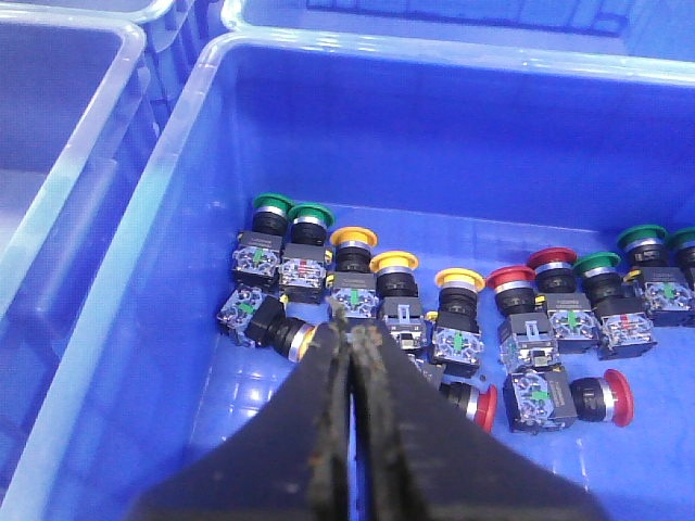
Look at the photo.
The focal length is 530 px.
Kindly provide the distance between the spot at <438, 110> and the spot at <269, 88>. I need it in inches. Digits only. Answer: 4.8
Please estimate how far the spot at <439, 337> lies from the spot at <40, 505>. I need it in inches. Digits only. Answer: 10.2
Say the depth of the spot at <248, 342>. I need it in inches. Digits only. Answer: 15.2
